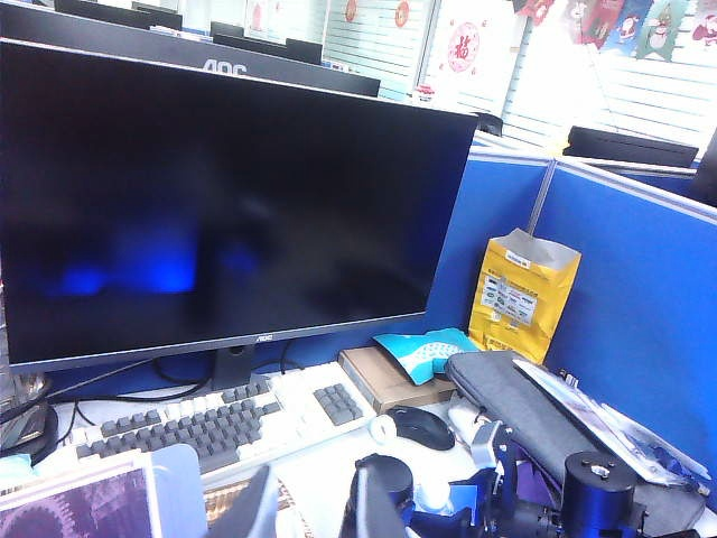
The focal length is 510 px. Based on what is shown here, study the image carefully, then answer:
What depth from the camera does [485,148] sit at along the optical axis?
3.326 feet

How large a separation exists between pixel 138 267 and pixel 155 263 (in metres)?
0.02

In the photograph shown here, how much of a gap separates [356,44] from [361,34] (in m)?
0.08

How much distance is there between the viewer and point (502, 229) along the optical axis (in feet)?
3.61

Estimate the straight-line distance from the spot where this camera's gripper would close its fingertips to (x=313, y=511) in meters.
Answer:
0.68

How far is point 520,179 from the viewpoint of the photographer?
1.06 metres

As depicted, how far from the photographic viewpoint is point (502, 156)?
1013 millimetres

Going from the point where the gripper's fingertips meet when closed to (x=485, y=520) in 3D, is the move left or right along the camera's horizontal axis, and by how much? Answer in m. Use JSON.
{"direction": "right", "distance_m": 0.128}

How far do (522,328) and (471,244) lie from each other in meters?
0.21

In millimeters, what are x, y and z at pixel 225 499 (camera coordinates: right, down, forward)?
(-186, 300, 669)

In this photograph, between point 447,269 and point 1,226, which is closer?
point 1,226

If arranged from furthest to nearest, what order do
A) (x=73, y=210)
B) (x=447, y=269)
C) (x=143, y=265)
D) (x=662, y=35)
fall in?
(x=662, y=35) → (x=447, y=269) → (x=143, y=265) → (x=73, y=210)

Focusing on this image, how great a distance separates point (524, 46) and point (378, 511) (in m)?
2.93

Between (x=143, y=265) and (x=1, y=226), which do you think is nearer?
(x=1, y=226)

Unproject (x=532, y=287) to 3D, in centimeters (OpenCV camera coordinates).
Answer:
(32.5, 3.4, 100.5)

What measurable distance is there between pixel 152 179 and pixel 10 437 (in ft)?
1.29

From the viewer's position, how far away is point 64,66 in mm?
485

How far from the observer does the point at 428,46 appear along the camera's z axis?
3.25 metres

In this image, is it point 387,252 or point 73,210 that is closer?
point 73,210

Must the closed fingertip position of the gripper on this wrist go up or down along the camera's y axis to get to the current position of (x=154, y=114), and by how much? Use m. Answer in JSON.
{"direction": "up", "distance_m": 0.204}

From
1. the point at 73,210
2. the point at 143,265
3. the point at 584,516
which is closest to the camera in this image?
the point at 584,516

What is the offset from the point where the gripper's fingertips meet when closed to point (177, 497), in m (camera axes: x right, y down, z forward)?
(-0.150, 0.152, 0.333)

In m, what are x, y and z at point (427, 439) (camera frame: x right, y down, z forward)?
(0.100, 0.285, 0.856)

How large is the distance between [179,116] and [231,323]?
0.29 m

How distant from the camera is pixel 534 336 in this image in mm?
1063

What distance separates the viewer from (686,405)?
2.818 feet

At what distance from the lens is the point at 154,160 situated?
566 mm
